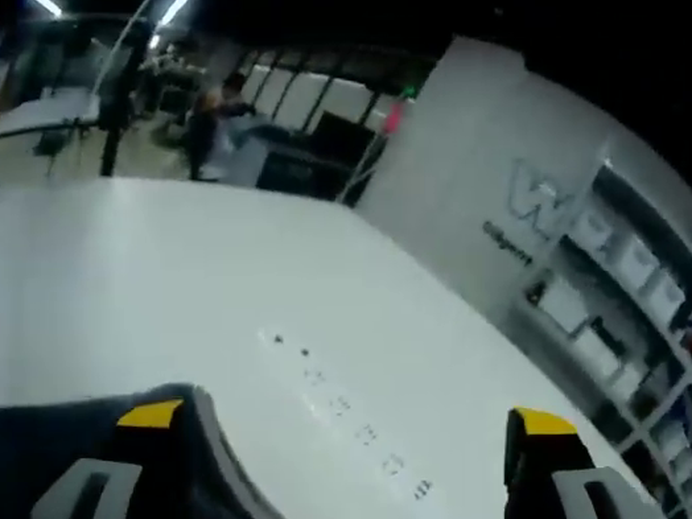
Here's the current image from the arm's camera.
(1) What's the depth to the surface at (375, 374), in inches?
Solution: I'd say 12.7 inches.
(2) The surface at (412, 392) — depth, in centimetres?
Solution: 32.0 centimetres, roughly.
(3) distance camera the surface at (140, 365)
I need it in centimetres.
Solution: The surface at (140, 365) sits about 18.1 centimetres away.
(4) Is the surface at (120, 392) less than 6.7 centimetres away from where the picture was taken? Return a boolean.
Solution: false
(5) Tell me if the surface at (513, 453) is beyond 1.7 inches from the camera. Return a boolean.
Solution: true
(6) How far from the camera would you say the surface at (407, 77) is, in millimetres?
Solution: Somewhere near 3029 millimetres.
